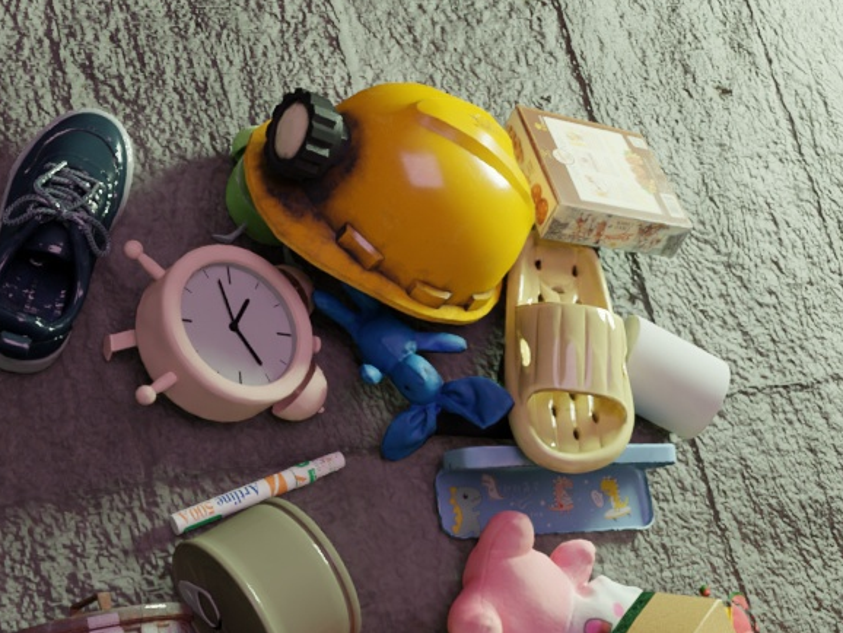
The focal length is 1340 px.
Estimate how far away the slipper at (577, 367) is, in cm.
112.5
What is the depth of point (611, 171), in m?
1.21
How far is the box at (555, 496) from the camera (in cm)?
113.3
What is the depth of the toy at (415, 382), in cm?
108.3
